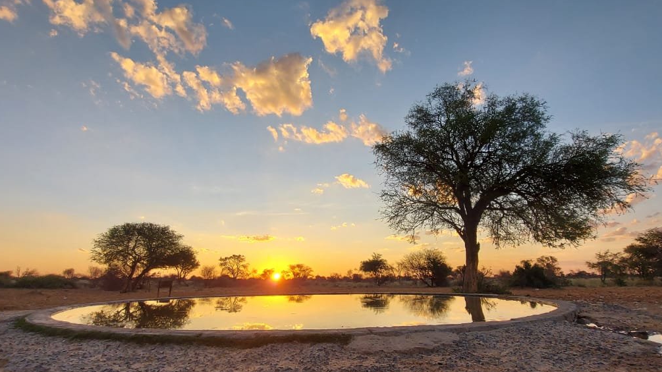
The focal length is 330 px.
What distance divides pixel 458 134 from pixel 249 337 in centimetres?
1206

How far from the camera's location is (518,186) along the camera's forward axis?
13.9 meters

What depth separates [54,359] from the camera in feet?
15.1

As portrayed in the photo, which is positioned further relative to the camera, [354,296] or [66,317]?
[354,296]

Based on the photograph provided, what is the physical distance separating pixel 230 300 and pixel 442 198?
1024 cm

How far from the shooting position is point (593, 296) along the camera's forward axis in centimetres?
1325

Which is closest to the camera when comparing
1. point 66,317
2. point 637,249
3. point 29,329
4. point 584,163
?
point 29,329

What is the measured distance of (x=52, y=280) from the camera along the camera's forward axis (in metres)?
29.1

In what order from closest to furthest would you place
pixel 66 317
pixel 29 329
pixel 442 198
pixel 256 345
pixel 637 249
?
pixel 256 345 < pixel 29 329 < pixel 66 317 < pixel 442 198 < pixel 637 249

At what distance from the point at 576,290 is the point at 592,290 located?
855 millimetres

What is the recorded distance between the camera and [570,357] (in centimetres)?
430

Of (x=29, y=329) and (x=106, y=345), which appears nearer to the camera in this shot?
(x=106, y=345)

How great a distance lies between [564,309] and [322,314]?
5562mm

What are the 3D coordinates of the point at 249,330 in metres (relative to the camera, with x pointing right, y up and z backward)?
(-1.24, -2.25, -5.15)

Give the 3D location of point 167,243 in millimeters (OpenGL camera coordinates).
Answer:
(-15054, -5408, -31232)

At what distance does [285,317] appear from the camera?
765cm

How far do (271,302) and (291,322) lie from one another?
4752mm

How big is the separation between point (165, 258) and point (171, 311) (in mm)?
25251

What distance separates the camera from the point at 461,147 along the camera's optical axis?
14.4 m

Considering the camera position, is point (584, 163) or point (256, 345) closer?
point (256, 345)

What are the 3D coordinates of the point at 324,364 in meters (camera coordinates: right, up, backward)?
(-0.07, -2.23, -4.11)

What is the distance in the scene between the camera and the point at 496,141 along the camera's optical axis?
13.8 m

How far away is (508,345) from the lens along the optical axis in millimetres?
4771
